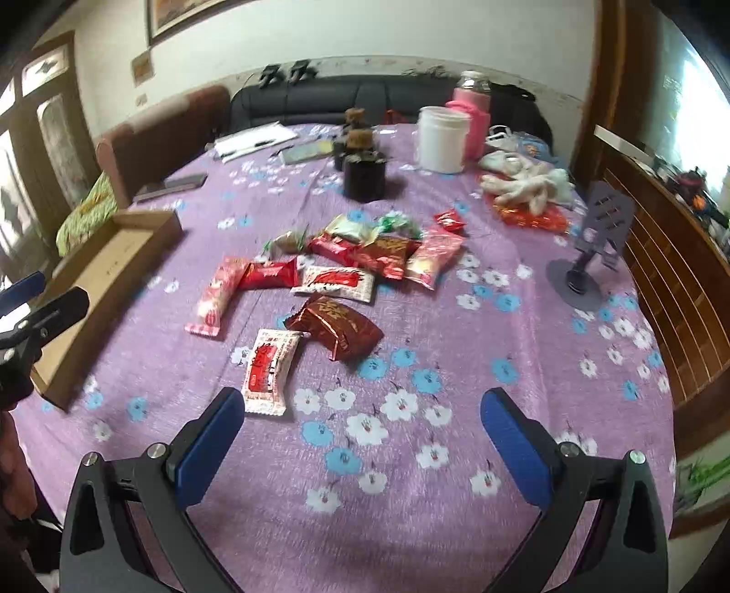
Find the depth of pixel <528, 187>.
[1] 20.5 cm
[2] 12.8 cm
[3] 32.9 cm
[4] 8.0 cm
3
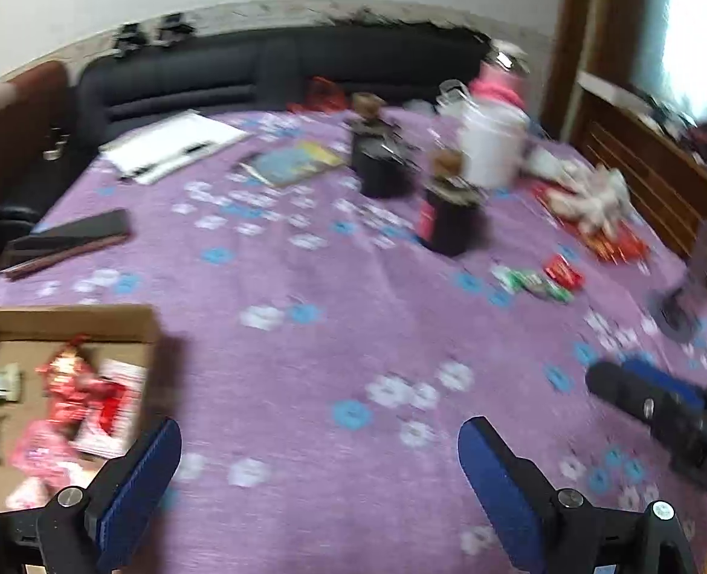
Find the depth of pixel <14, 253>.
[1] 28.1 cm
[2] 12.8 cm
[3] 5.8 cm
1
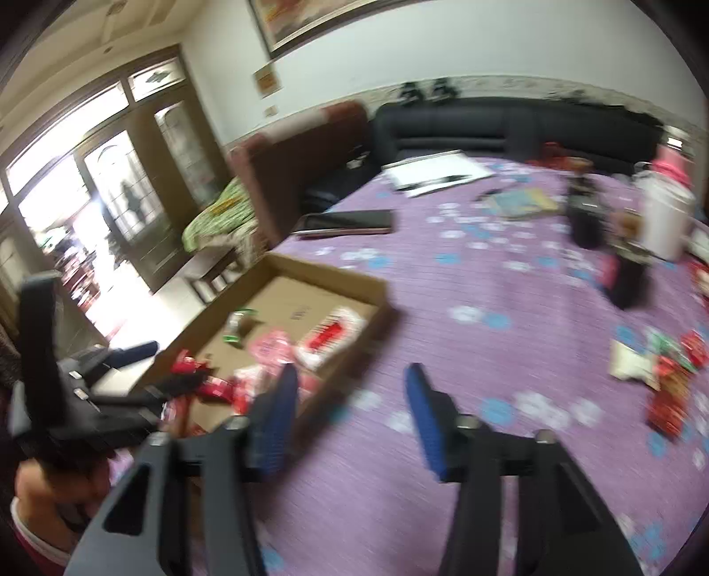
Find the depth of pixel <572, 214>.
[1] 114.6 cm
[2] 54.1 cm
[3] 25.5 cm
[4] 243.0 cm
3
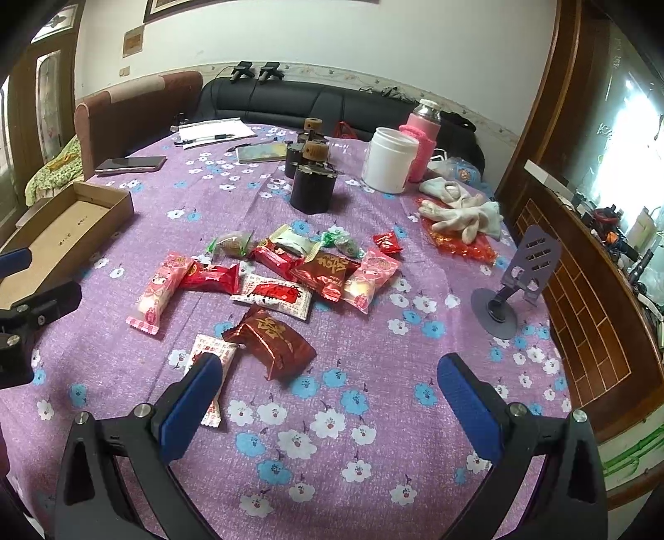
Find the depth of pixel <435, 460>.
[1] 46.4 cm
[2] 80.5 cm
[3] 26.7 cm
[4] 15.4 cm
4
